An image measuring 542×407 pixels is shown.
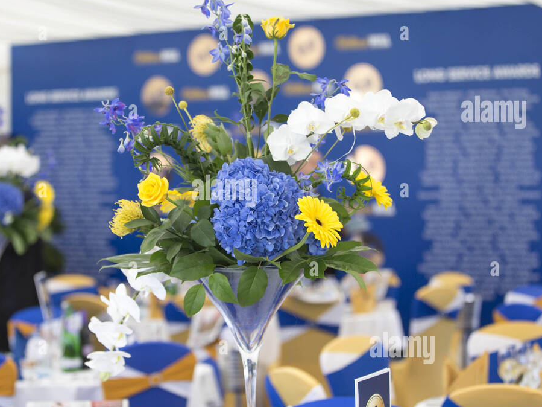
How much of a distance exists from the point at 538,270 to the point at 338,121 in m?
5.55

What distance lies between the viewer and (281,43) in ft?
22.4

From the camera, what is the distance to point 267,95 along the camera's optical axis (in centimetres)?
133

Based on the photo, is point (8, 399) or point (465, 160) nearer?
point (8, 399)

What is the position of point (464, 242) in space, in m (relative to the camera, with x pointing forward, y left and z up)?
(6.43, -1.70, -0.34)

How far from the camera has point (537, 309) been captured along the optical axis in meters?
4.28

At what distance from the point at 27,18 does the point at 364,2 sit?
9.77ft

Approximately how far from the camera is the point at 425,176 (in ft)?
21.5

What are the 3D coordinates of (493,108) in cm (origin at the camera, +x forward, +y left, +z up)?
(640, -193, 82)

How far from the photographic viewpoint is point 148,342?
3036mm

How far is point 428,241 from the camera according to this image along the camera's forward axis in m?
6.59

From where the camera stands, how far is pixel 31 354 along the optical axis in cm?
355

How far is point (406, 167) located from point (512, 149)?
90 centimetres

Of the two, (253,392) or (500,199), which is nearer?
(253,392)

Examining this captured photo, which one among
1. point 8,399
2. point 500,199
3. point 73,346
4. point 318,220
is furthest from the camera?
point 500,199

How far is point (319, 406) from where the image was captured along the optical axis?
2075mm

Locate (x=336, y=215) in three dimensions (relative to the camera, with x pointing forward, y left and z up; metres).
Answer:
(1.16, -0.10, -0.02)

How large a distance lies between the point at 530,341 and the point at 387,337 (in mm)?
1431

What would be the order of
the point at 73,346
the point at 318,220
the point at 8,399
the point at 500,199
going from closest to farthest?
1. the point at 318,220
2. the point at 8,399
3. the point at 73,346
4. the point at 500,199

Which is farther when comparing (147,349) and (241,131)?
(147,349)

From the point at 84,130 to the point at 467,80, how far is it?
3709 mm

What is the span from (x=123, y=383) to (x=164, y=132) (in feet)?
6.54

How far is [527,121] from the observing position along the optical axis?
248 inches
